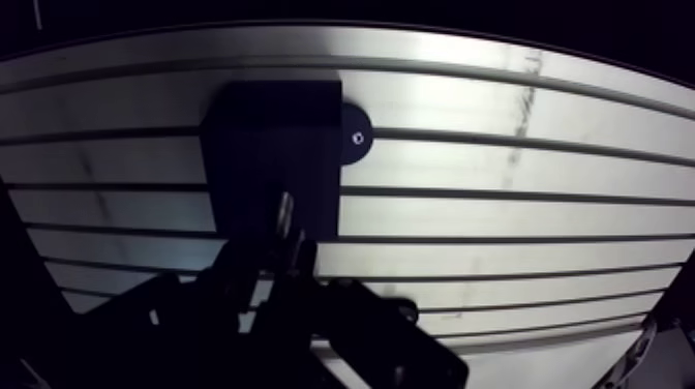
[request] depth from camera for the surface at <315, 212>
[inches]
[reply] 8.8 inches
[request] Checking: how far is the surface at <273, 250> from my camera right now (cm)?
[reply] 17.1 centimeters
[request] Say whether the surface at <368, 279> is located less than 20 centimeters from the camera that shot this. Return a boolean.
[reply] false
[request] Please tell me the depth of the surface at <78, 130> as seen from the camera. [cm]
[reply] 26.1 centimeters
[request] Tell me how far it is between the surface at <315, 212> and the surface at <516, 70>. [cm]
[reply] 16.6 centimeters
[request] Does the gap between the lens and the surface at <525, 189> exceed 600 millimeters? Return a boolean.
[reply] false
